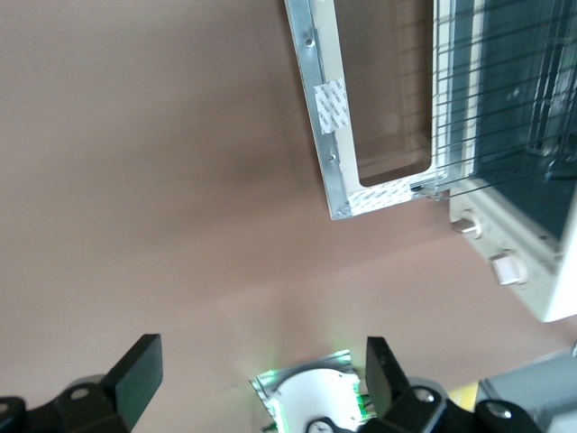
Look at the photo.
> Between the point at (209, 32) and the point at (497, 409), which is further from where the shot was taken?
The point at (209, 32).
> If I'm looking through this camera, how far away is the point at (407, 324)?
0.646 meters.
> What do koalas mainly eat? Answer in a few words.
Eucalyptus leaves
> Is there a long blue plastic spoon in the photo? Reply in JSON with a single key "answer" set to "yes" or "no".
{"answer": "no"}
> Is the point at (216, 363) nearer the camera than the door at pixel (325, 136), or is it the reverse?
The door at pixel (325, 136).
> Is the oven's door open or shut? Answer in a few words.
It is open
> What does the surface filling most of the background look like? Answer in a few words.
A plain, smooth, pinkish-tan surface
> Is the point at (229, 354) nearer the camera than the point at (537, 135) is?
No.
